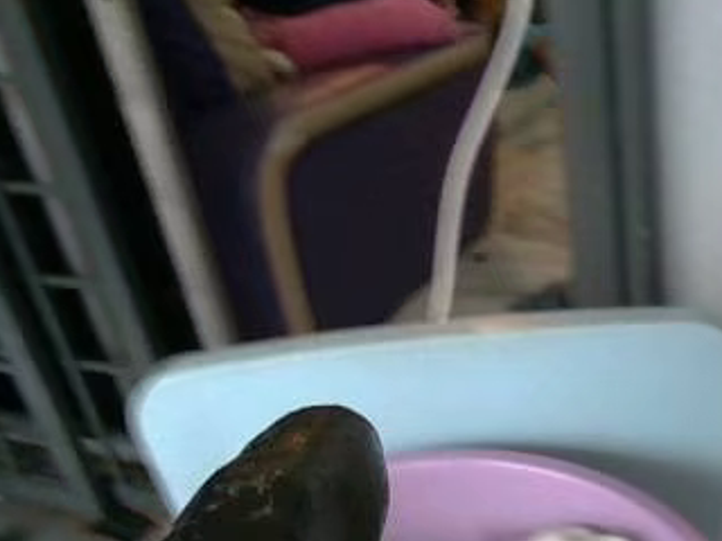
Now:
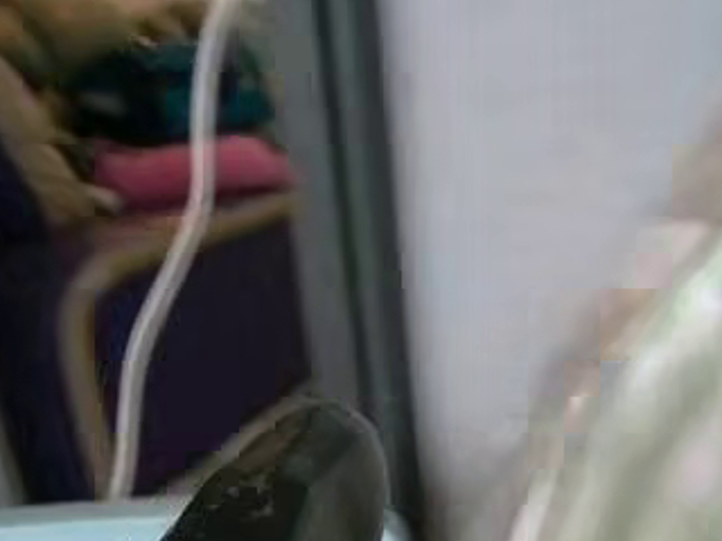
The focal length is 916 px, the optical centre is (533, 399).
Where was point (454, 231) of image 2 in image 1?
[716, 49]
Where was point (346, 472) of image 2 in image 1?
on the gripper
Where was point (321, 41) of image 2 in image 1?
out of view
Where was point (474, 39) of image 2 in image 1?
out of view
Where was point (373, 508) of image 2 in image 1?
on the gripper
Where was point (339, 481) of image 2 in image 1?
on the gripper
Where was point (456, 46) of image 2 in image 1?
out of view
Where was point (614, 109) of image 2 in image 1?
out of view
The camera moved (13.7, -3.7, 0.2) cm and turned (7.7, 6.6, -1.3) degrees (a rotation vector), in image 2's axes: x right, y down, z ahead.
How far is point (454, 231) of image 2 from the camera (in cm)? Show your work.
Same point in image 1: (716, 49)
Lens distortion: small
Corrected for the turn = (716, 49) rotated by (-7.7, -6.6, 1.3) degrees = (609, 191)
Parallax in x = 609 - 454 = 155 px
Pixels from centre = 609 - 533 = 76 px
Depth = (focal length * move right - pixels from centre * move ahead) / parallax = (916 * 13.7 - 76 * 0.2) / 155 = (12549.2 - 15.2) / 155 = 12534 / 155 = 80.9 cm
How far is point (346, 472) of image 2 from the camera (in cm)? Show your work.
Same point in image 1: it moves with the camera, so can't triangulate
Estimated depth ≈ 8.9 cm
